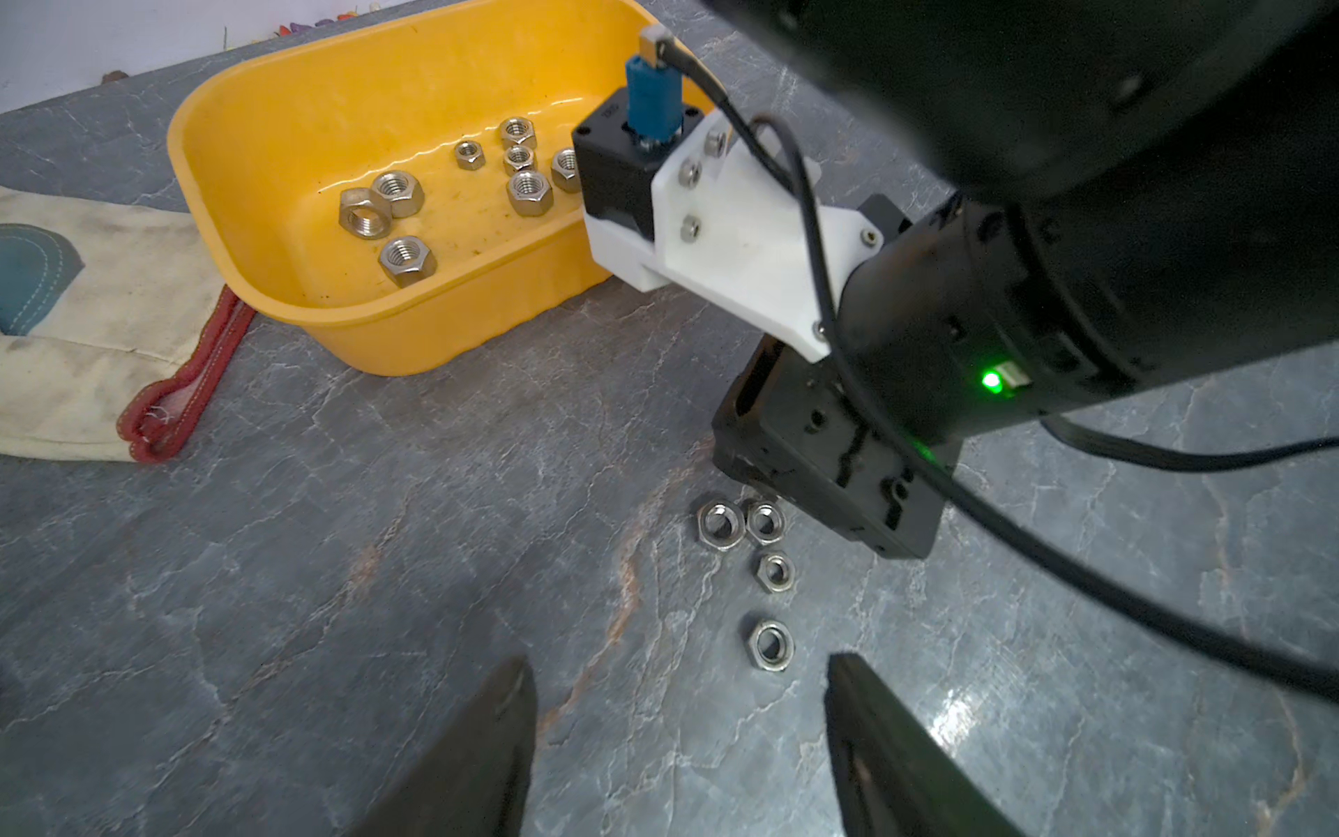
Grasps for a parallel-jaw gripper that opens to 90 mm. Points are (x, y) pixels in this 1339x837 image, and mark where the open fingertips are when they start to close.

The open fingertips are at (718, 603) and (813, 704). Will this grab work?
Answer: Yes

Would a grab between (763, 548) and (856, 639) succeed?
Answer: No

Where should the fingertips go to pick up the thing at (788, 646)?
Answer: [[762, 595], [771, 707]]

